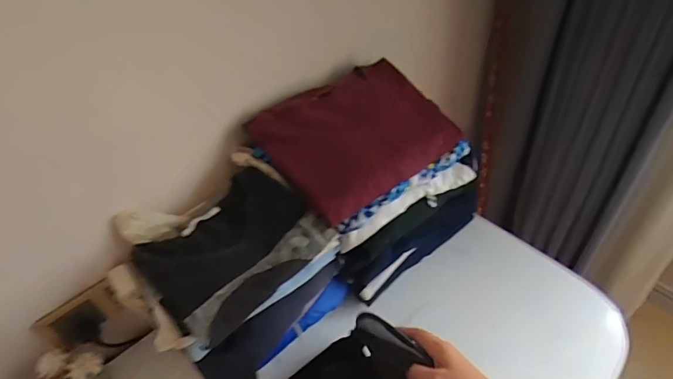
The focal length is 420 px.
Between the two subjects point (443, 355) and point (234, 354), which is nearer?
point (443, 355)

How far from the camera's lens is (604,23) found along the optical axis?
728mm

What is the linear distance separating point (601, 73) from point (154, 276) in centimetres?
81.8

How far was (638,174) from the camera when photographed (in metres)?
0.816

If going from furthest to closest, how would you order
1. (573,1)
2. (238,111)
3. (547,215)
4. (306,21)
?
1. (547,215)
2. (573,1)
3. (238,111)
4. (306,21)

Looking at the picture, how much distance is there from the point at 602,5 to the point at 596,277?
61.4cm

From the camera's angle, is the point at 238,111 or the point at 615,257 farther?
the point at 615,257

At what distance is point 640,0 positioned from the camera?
2.206ft

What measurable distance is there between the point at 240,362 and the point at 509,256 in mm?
499

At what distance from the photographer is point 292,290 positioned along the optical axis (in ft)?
1.931

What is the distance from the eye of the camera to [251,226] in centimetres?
57.9

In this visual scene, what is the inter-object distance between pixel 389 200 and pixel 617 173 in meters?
0.554

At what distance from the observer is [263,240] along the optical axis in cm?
56.8

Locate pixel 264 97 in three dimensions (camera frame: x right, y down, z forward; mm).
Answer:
(-106, -137, 621)

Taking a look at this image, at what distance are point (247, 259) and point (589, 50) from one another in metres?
0.703

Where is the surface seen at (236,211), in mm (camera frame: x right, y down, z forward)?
(-141, 31, 592)

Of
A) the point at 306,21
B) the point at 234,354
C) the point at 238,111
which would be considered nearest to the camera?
the point at 306,21

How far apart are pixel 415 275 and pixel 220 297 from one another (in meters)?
0.385

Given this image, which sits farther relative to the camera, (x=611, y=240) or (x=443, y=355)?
(x=611, y=240)

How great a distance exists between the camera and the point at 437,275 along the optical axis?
0.768 meters

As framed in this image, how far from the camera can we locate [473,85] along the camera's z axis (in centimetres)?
90.6

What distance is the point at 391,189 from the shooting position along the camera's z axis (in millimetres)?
597

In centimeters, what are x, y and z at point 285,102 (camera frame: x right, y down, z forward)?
(-7.5, -12.8, 62.3)
